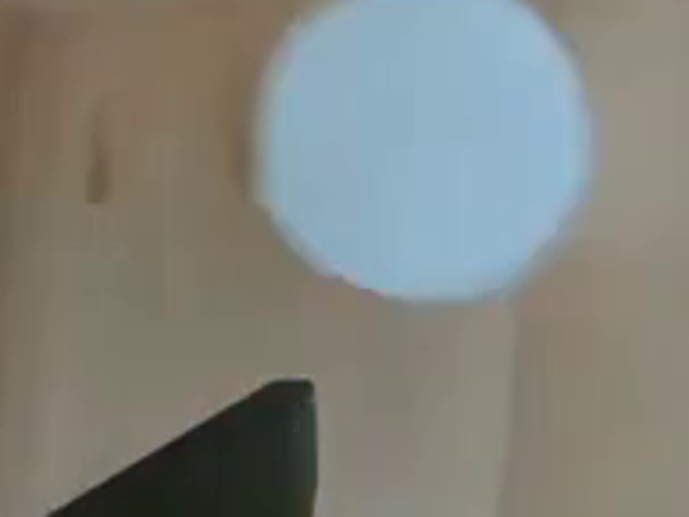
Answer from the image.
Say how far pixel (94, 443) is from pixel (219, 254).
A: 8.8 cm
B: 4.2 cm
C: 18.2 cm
B: 4.2 cm

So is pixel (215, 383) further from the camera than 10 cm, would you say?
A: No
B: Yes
B: Yes

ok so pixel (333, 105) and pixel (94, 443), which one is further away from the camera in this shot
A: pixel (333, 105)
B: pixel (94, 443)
B: pixel (94, 443)

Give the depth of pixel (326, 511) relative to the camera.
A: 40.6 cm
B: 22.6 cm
B: 22.6 cm

